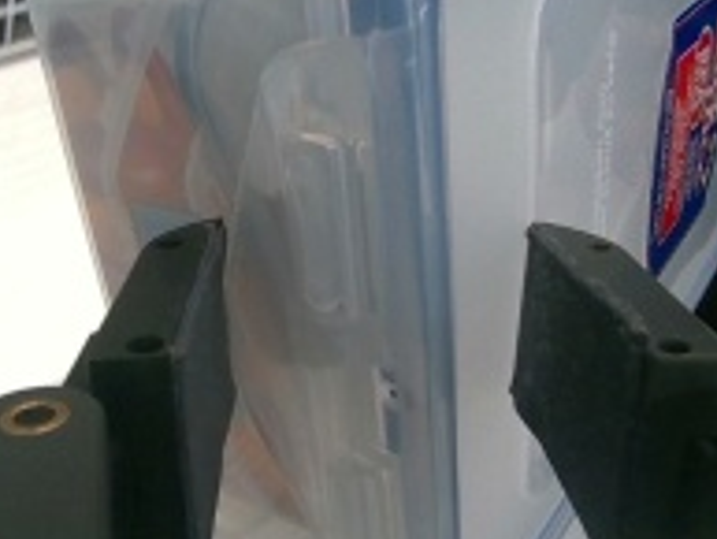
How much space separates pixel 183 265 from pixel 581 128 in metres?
0.09

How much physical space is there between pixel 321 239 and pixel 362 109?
0.02 m

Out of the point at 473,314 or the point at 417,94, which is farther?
the point at 473,314

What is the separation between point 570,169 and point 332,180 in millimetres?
68

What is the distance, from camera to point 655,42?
0.18 m

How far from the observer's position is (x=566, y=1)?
0.14 meters

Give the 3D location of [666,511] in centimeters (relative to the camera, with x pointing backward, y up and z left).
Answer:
(-8.6, -2.6, -3.3)

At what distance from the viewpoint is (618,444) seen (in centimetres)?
8.5

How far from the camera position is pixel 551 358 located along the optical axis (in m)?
0.10

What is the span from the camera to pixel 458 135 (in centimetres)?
10.5

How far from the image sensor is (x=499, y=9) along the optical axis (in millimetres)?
110

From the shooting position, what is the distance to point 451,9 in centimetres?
9.9

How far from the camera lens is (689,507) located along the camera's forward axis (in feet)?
0.28

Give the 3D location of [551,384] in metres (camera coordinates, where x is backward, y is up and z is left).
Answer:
(-0.104, -0.015, -0.025)

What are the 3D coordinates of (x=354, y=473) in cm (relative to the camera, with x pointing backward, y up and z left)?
(-13.0, -3.3, 0.1)

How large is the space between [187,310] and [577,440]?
0.05 m

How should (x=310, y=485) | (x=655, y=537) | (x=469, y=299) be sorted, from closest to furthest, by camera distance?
(x=655, y=537) < (x=469, y=299) < (x=310, y=485)

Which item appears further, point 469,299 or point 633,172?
point 633,172

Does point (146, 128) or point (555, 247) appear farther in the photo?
point (146, 128)

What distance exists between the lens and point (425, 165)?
0.10m

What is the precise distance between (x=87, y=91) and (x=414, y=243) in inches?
2.86

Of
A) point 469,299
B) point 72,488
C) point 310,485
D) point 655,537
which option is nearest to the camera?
point 72,488
